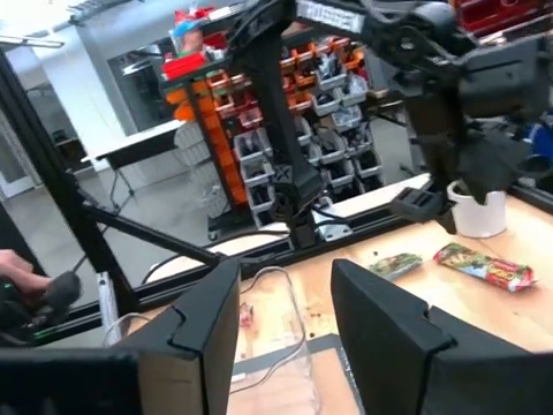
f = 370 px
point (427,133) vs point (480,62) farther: point (427,133)
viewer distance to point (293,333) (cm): 53.0
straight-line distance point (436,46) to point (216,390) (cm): 40.4
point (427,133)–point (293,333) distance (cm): 31.6
